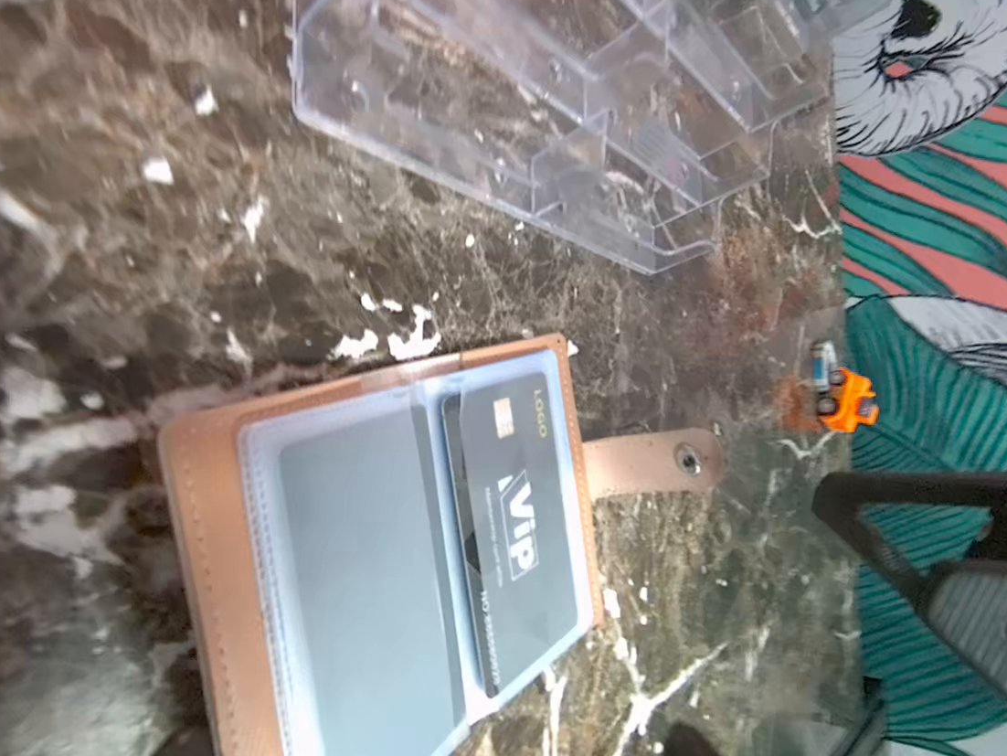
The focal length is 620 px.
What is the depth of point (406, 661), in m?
0.161
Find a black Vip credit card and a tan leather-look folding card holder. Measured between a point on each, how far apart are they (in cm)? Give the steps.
Black Vip credit card: at (514, 527), depth ≈ 19.6 cm
Tan leather-look folding card holder: at (381, 505), depth ≈ 15.7 cm
Gap in the image plane ≈ 4.1 cm
Depth gap = 19.6 − 15.7 = 3.9 cm
Straight-line distance = √(gap in the image plane² + depth gap²) = √(4.1² + 3.9²) = 5.7 cm
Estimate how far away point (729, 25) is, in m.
0.220
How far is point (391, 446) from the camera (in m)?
0.161
